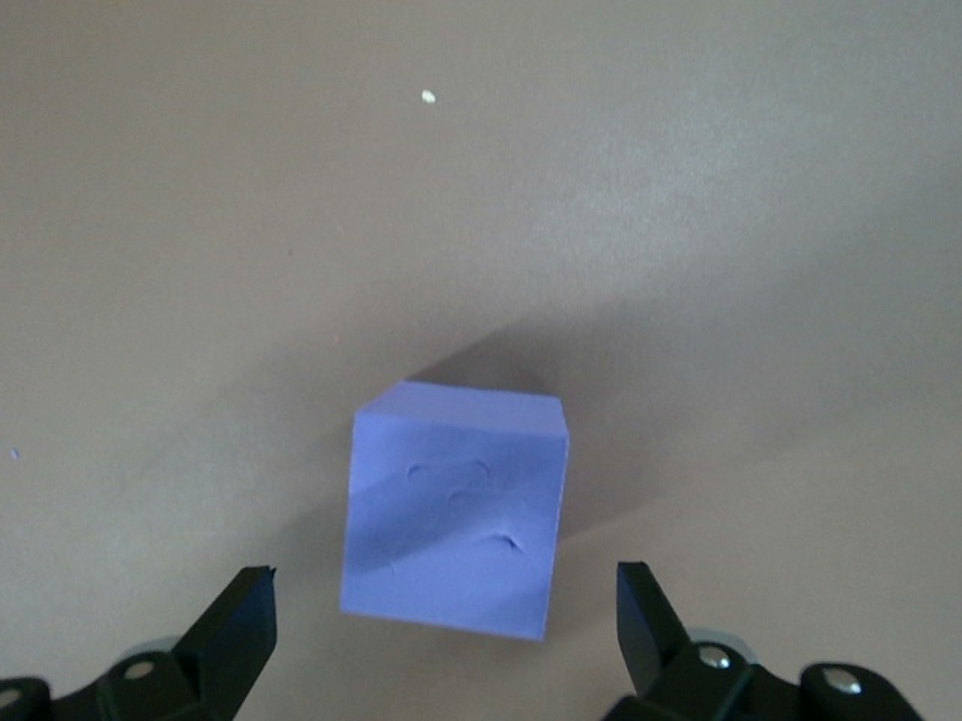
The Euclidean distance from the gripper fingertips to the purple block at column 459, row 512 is 1.8 cm.
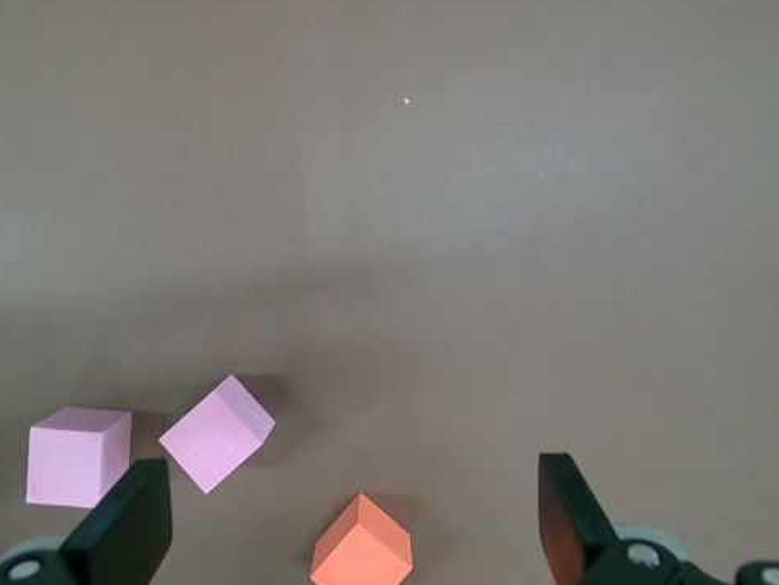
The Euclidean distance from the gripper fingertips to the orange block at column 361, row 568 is 40.0 cm.
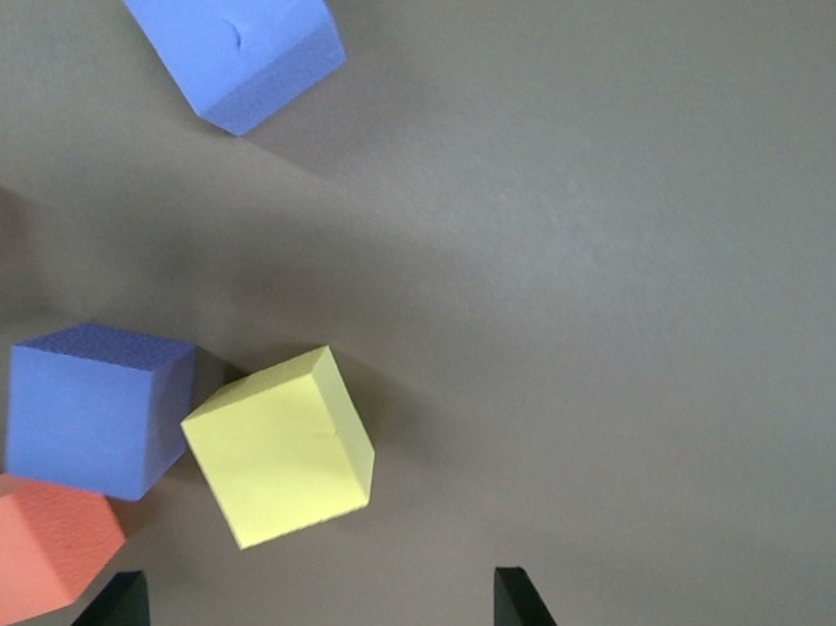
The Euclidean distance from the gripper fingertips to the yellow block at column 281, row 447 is 8.6 cm.
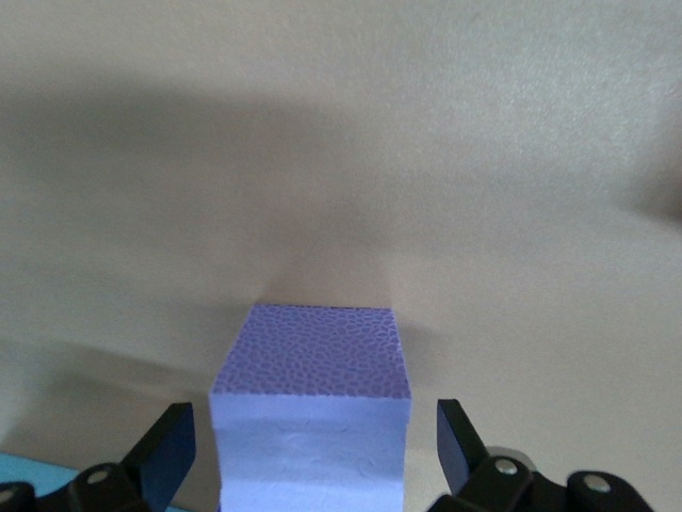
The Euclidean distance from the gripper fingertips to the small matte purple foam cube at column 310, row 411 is 4.6 cm.
